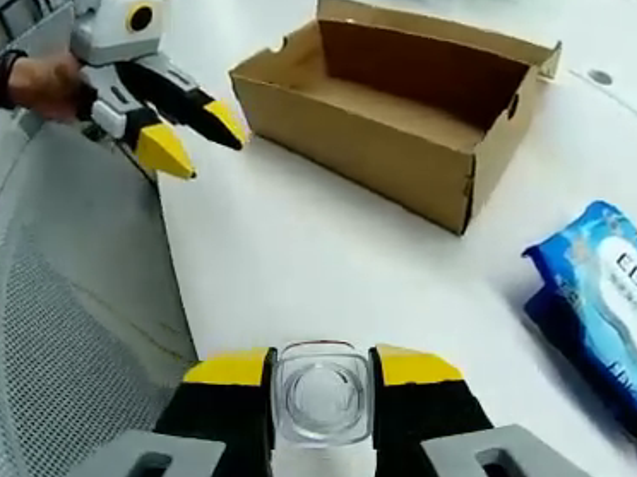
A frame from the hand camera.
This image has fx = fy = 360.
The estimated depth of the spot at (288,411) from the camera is 8.9 cm.
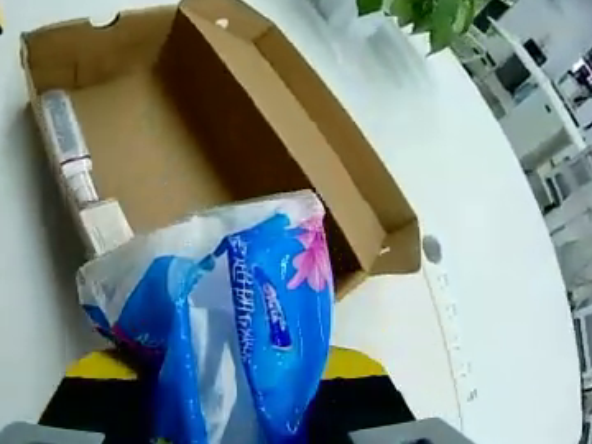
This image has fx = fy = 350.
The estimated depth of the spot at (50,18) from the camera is 28.9 cm.
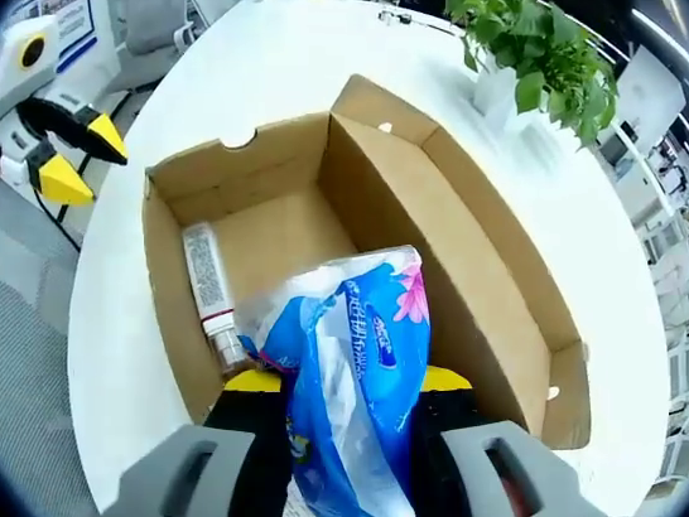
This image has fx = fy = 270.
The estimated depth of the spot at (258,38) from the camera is 45.7 cm.
